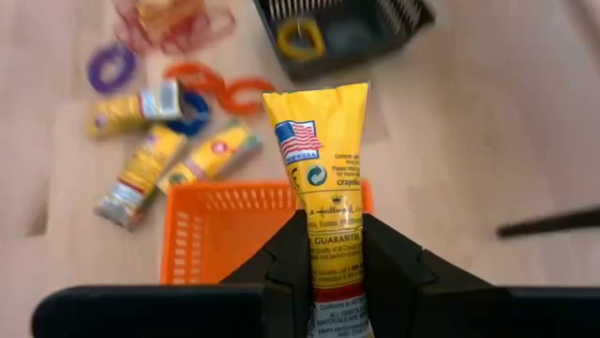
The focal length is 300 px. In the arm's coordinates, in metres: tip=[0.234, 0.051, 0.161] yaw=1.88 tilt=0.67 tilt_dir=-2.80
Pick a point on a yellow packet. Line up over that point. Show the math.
Yellow packet: pixel (322, 161)
Going straight down, the gripper lands at: (331, 222)
Gap right in the image ≈ -0.004 m
Gap up in the image ≈ 0.015 m
Image right, in the arm's axes = (cos(yaw), sin(yaw)) = (cos(1.88), sin(1.88)) = (-0.304, 0.953)
Image up, in the arm's axes = (-sin(yaw), cos(yaw)) = (-0.953, -0.304)
Move = gap right × image right + gap up × image up = -0.004 × (-0.304, 0.953) + 0.015 × (-0.953, -0.304) = (-0.013, -0.008) m
New position = tip + move = (0.234, 0.051) + (-0.013, -0.008) = (0.221, 0.043) m
Distance to move = √((-0.013)² + (-0.008)²) = 0.015 m
Lined up before the move (within 0.02 m)? 0.015 < 0.02, so yes
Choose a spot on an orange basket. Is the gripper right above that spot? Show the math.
Orange basket: pixel (225, 234)
Going straight down, the gripper lands at: (331, 222)
Gap right in the image ≈ -0.084 m
Gap up in the image ≈ 0.013 m, ignoring height (the point only appears below the landing spot because of the viewpoint)
Image right, in the arm's axes = (cos(yaw), sin(yaw)) = (cos(1.88), sin(1.88)) = (-0.304, 0.953)
Image up, in the arm's axes = (-sin(yaw), cos(yaw)) = (-0.953, -0.304)
Move = gap right × image right + gap up × image up = -0.084 × (-0.304, 0.953) + 0.013 × (-0.953, -0.304) = (0.013, -0.084) m
New position = tip + move = (0.234, 0.051) + (0.013, -0.084) = (0.247, -0.033) m
Distance to move = √(0.013² + (-0.084)²) = 0.085 m
Lined up (within 0.02 m)? 0.085 ≥ 0.02, so no
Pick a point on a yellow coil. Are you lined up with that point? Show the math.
Yellow coil: pixel (302, 35)
Going straight down, the gripper lands at: (331, 222)
Gap right in the image ≈ -0.015 m
Gap up in the image ≈ 0.226 m
Image right, in the arm's axes = (cos(yaw), sin(yaw)) = (cos(1.88), sin(1.88)) = (-0.304, 0.953)
Image up, in the arm's axes = (-sin(yaw), cos(yaw)) = (-0.953, -0.304)
Move = gap right × image right + gap up × image up = -0.015 × (-0.304, 0.953) + 0.226 × (-0.953, -0.304) = (-0.211, -0.083) m
New position = tip + move = (0.234, 0.051) + (-0.211, -0.083) = (0.023, -0.032) m
Distance to move = √((-0.211)² + (-0.083)²) = 0.227 m
Lined up (within 0.02 m)? 0.227 ≥ 0.02, so no
